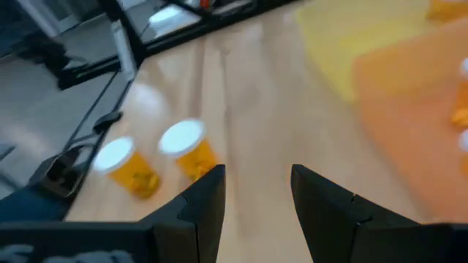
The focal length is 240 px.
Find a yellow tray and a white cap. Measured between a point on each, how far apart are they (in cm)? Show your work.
Yellow tray: pixel (348, 28), depth ≈ 38.2 cm
White cap: pixel (180, 139), depth ≈ 23.1 cm
Gap across the image ≈ 29.6 cm
Depth gap = 38.2 - 23.1 = 15.1 cm
Total distance = √(gap across the image² + depth gap²) = √(29.6² + 15.1²) = 33.2 cm
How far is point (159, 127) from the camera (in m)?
0.381
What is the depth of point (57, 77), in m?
0.660
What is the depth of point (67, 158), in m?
0.332
